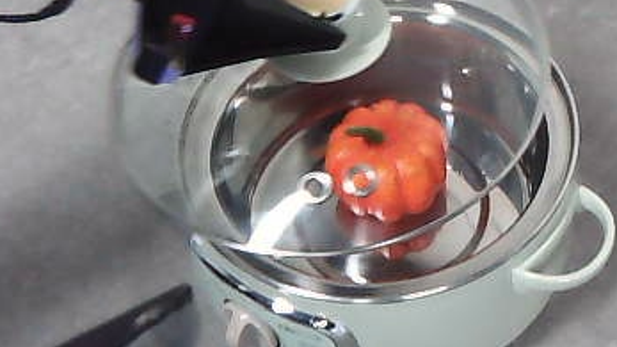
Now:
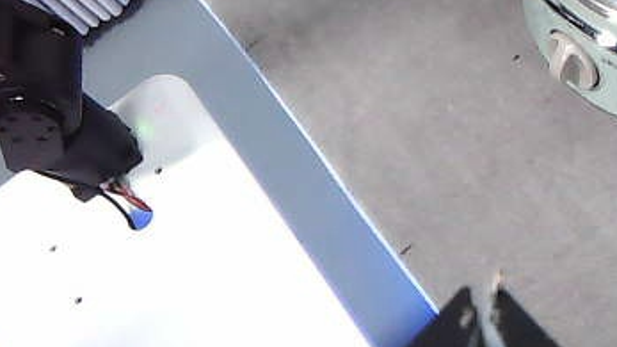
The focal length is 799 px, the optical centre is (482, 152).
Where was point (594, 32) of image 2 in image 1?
[268, 302]
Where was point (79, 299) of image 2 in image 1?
out of view
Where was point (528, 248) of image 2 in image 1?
out of view
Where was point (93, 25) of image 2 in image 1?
out of view
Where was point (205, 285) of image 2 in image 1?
out of view
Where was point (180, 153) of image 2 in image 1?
out of view
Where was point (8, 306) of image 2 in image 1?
out of view
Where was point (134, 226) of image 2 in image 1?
out of view
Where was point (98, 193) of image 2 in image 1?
out of view
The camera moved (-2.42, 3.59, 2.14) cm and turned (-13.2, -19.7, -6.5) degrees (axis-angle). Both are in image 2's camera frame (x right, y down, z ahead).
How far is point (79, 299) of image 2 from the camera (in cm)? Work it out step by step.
Same point in image 1: out of view, so can't triangulate
Estimated depth ≈ 56.2 cm
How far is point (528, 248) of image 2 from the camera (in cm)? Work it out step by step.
Same point in image 1: out of view, so can't triangulate
Estimated depth ≈ 51.1 cm
